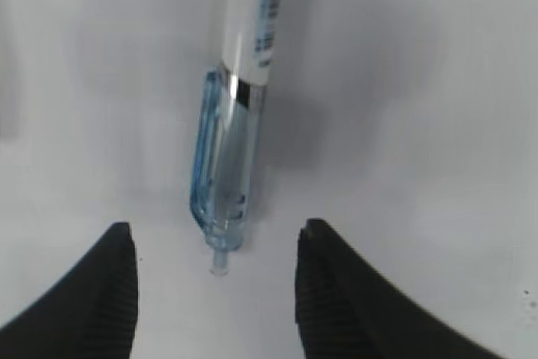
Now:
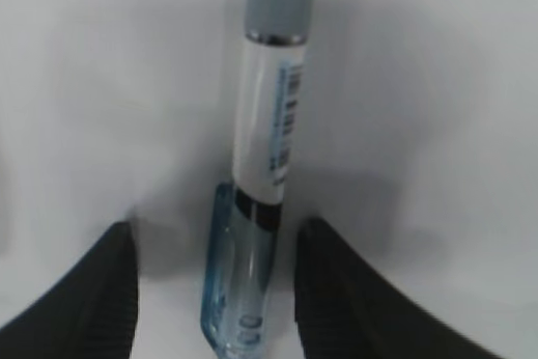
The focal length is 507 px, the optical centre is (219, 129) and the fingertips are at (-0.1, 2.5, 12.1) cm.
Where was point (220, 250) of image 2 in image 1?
[209, 134]
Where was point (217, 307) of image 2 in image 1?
[205, 189]
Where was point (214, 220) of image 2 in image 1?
[203, 106]
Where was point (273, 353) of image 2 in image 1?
[256, 236]
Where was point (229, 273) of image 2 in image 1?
[216, 152]
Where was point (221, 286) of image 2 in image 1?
[209, 170]
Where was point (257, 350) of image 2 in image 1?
[240, 225]
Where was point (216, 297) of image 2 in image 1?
[204, 181]
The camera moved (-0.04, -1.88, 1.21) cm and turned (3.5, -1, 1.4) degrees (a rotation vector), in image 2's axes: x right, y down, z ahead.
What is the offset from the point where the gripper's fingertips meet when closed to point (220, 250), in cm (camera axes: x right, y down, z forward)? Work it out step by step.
Match in image 1: (209, 134)
Lens distortion: small
Without the rotation = (209, 134) rotated by (-3.5, 1, -1.4) degrees = (218, 165)
Shift in y = 165 − 250 = -85 px
Pixels from centre = 165 − 129 = 36 px
Depth = (focal length × move down − pixels from centre × move ahead) ÷ shift = (507 × (-1.88) − 36 × 1.21) ÷ (-85) = (-953.16 − 43.56) ÷ (-85) = -996.72 ÷ (-85) = 11.7 cm
Right of the camera = (x − centre x) × depth ÷ focal length = (220 − 219) × 11.7 ÷ 507 = 0.0 cm
Down from the camera = (y − centre y) × depth ÷ focal length = (250 − 129) × 11.7 ÷ 507 = 2.8 cm
From the fingertips = (right, down, depth) − fingertips = (0.0, 2.8, 11.7) − (-0.1, 2.5, 12.1) = (0.1, 0.3, -0.4) cm
Between the fingers? yes
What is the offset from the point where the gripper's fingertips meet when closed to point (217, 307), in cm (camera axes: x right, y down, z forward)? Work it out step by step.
Match in image 1: (205, 189)
Lens distortion: small
Without the rotation = (205, 189) rotated by (-3.5, 1, -1.4) degrees = (216, 221)
Shift in y = 221 − 307 = -86 px
Pixels from centre = 221 − 129 = 92 px
Depth = (focal length × move down − pixels from centre × move ahead) ÷ shift = (507 × (-1.88) − 92 × 1.21) ÷ (-86) = (-953.16 − 111.32) ÷ (-86) = -1064.48 ÷ (-86) = 12.4 cm
Right of the camera = (x − centre x) × depth ÷ focal length = (217 − 219) × 12.4 ÷ 507 = 0.0 cm
Down from the camera = (y − centre y) × depth ÷ focal length = (307 − 129) × 12.4 ÷ 507 = 4.4 cm
From the fingertips = (right, down, depth) − fingertips = (0.0, 4.4, 12.4) − (-0.1, 2.5, 12.1) = (0.1, 1.9, 0.3) cm
Between the fingers? maybe
